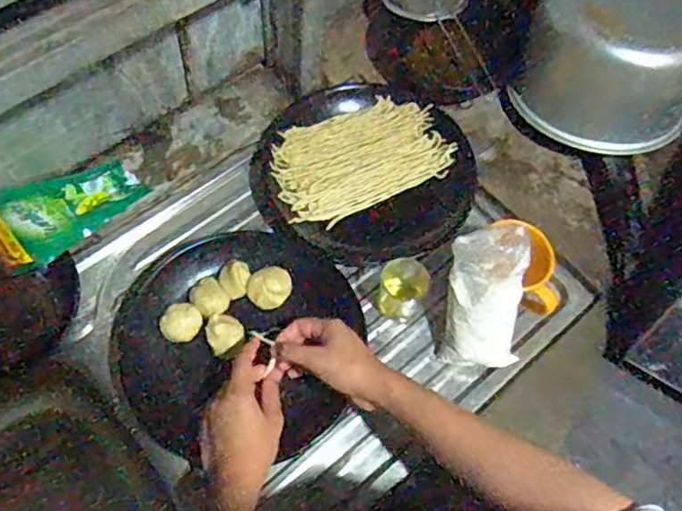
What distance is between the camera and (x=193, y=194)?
738mm

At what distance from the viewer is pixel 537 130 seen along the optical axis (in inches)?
30.96

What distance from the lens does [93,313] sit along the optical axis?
26.46 inches

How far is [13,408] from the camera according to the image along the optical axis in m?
0.64

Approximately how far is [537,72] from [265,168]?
1.181ft

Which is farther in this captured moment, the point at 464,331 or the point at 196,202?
the point at 196,202

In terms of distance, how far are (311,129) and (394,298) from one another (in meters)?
0.25

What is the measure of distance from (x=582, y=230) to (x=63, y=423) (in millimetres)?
634

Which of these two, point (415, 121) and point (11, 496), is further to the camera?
point (415, 121)

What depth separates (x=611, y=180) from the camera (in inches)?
29.10

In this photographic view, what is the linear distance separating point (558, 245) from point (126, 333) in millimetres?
519

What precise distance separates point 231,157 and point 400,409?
38.9cm

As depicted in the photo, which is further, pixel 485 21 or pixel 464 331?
pixel 485 21

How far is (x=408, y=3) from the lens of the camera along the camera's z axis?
80.8cm

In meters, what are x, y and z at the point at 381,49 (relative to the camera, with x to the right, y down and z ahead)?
(0.055, -0.282, 0.835)

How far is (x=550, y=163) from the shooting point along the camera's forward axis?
0.78 metres

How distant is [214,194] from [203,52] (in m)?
0.17

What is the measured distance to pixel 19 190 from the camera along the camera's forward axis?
2.175 feet

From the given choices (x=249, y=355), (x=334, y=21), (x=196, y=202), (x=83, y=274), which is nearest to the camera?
(x=249, y=355)

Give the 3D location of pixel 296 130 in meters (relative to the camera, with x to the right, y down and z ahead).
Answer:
(-0.057, -0.158, 0.767)

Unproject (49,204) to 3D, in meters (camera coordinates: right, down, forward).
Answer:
(-0.324, -0.056, 0.667)

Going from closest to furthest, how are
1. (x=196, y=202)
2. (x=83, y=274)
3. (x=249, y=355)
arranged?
(x=249, y=355) → (x=83, y=274) → (x=196, y=202)

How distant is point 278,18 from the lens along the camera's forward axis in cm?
73.3
